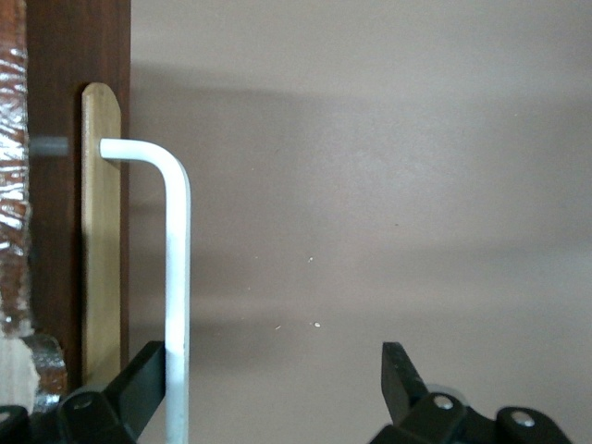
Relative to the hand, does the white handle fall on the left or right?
left
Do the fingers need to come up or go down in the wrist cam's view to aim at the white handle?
up
